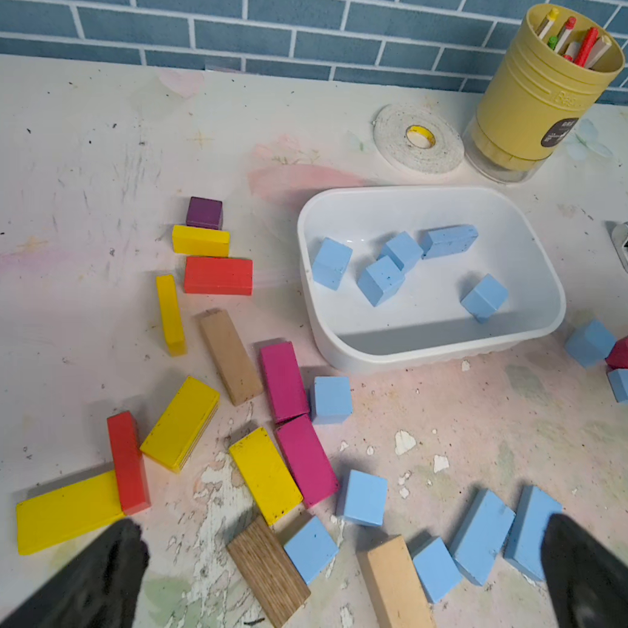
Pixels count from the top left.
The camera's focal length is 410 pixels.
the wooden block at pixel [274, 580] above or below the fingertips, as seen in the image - Below
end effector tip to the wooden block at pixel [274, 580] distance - 22.3 cm
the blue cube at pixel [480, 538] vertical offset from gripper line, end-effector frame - Down: 21.4 cm
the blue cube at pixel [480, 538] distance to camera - 31.5 cm
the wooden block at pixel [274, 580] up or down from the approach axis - Down
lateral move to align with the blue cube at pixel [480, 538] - Right: 10.9 cm
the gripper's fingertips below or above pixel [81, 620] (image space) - Above
